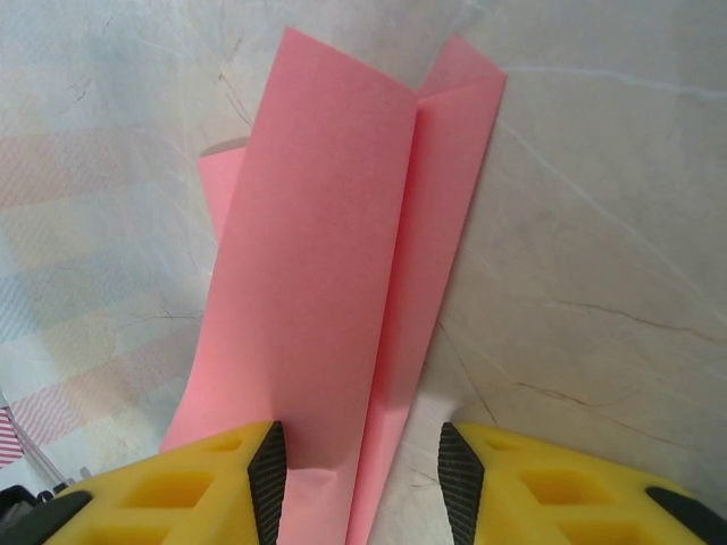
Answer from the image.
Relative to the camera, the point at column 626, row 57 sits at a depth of 53 mm.
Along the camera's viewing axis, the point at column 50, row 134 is 177 mm out.
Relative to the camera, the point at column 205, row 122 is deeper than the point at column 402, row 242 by 30 mm.
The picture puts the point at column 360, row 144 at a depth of 75 mm.
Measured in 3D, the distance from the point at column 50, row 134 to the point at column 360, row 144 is 164 mm.
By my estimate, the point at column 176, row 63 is 109 mm from the camera.
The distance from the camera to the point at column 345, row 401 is 91 mm.
